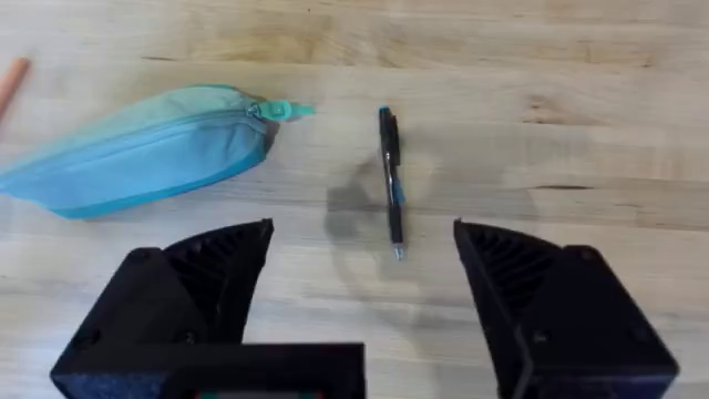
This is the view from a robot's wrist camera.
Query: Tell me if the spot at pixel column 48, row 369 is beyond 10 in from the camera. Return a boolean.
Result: True
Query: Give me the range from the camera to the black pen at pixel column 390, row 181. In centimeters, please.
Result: About 38.6 cm.
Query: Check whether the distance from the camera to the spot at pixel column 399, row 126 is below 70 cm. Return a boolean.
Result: True
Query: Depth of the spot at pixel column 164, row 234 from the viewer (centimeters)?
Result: About 40.9 cm.
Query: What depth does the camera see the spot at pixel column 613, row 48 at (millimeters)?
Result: About 370 mm.
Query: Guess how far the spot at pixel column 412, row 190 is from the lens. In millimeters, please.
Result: About 390 mm.
